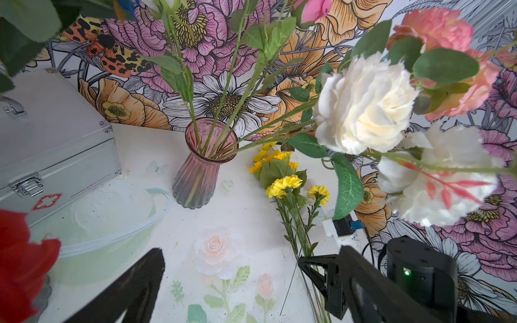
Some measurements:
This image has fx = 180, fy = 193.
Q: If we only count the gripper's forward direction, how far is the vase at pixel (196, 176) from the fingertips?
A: Approx. 9.6 in.
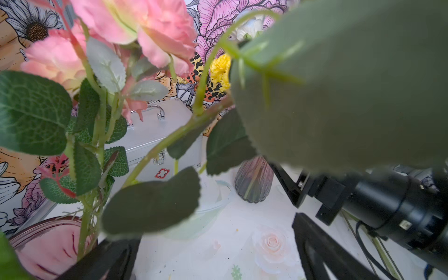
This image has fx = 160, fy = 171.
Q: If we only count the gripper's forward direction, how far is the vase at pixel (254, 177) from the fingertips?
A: Approx. 9.6 in.
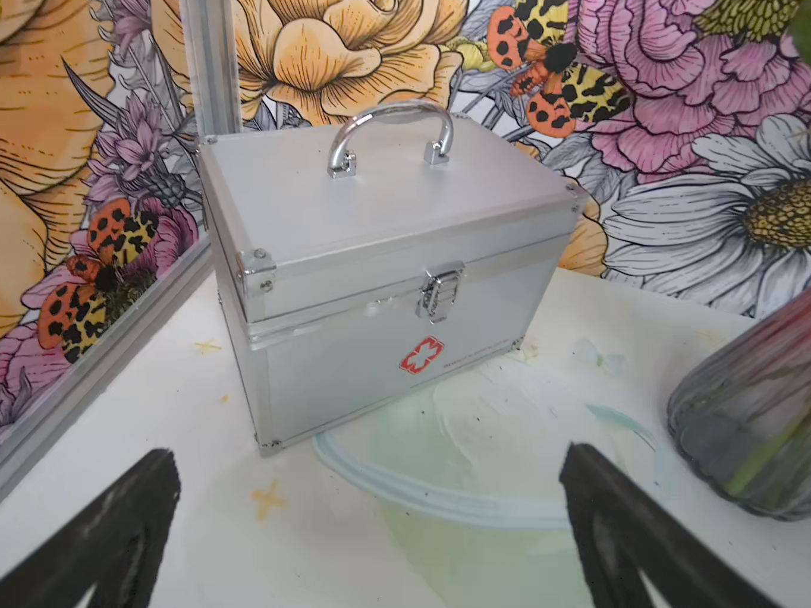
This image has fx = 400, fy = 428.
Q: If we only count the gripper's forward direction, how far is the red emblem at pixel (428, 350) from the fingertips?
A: Approx. 6.8 in.
